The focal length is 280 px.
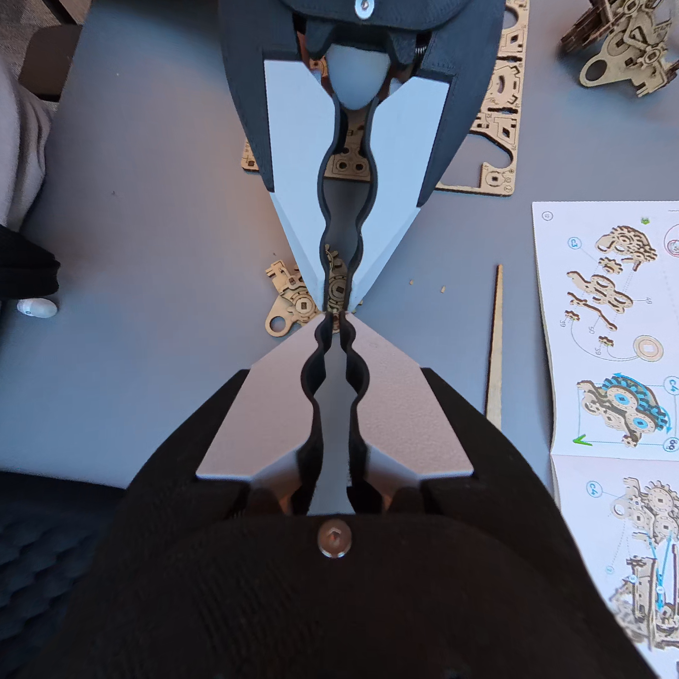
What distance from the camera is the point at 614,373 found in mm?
158

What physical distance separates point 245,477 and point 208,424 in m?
0.02

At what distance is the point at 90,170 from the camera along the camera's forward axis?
20.5 cm

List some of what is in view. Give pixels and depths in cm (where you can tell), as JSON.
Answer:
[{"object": "gear assembly", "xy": [336, 284]}, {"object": "parts sheet", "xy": [496, 110], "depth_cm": 19.1}, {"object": "built model", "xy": [624, 47], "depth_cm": 16.9}]

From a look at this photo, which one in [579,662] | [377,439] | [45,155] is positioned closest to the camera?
[579,662]

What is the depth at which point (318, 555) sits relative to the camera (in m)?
0.05

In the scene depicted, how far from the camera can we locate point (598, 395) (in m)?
0.16

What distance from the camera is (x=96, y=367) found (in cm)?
18.3

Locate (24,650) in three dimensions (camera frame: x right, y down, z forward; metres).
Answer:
(-0.160, 0.158, 0.145)

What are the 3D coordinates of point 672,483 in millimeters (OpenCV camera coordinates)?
(177, 76, 151)

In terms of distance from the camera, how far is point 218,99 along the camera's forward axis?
207mm

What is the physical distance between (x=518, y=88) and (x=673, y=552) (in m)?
0.29

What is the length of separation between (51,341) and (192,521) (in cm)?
21.1

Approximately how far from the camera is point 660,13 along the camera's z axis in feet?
0.51

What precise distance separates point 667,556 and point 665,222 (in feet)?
0.61

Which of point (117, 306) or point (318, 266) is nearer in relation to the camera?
point (318, 266)

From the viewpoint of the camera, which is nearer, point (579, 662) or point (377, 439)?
point (579, 662)

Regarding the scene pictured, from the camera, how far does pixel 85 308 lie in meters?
0.19
